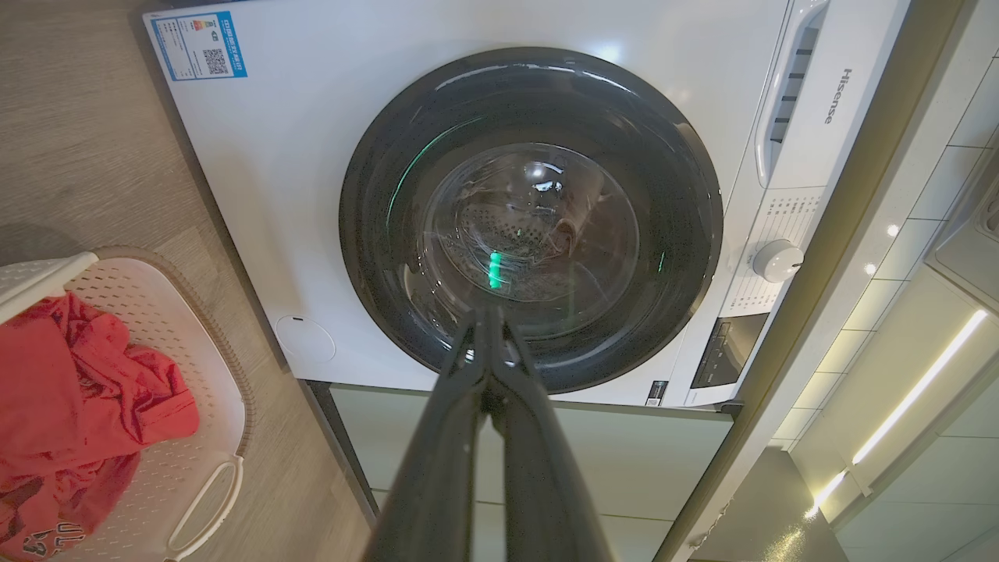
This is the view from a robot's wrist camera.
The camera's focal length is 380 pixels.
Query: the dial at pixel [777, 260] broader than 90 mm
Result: no
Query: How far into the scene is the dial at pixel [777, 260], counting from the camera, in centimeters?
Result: 45.7 cm
